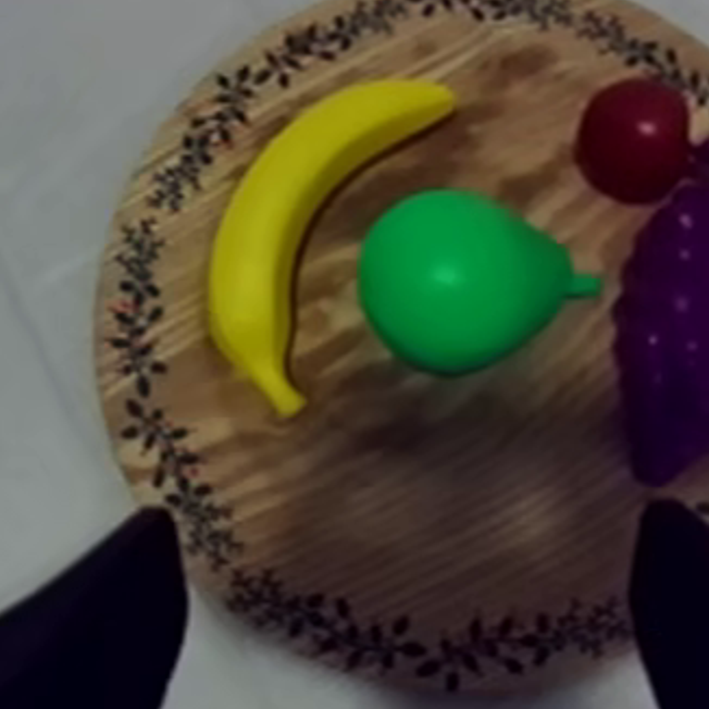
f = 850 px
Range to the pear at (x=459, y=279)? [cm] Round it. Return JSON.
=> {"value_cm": 28}
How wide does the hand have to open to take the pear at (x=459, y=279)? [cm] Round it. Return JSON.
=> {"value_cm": 6}
